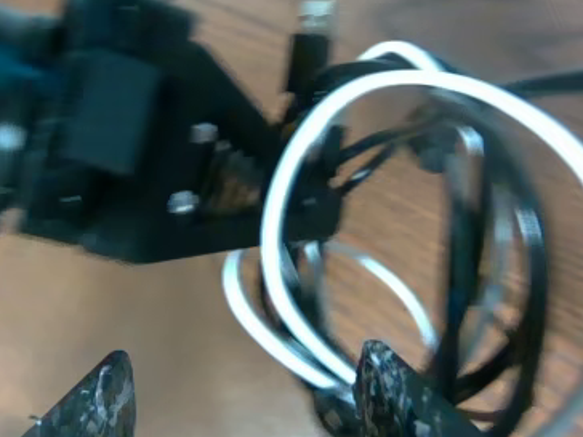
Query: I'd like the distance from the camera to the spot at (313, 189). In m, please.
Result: 0.179
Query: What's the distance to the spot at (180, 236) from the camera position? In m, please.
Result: 0.145
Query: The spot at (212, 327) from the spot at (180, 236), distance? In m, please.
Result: 0.258
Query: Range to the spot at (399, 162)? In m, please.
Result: 0.385
